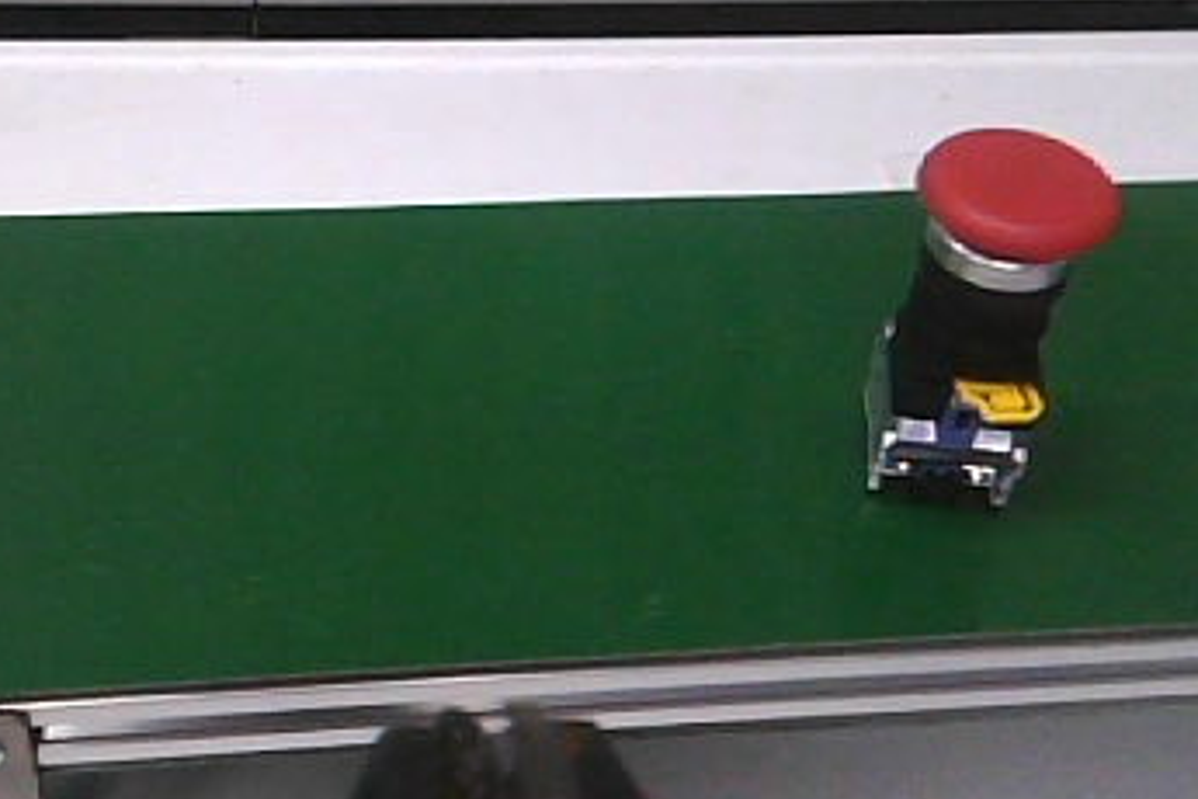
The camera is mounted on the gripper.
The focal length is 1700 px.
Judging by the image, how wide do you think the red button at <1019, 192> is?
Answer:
about 3.8cm
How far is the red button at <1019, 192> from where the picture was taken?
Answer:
about 33.9cm
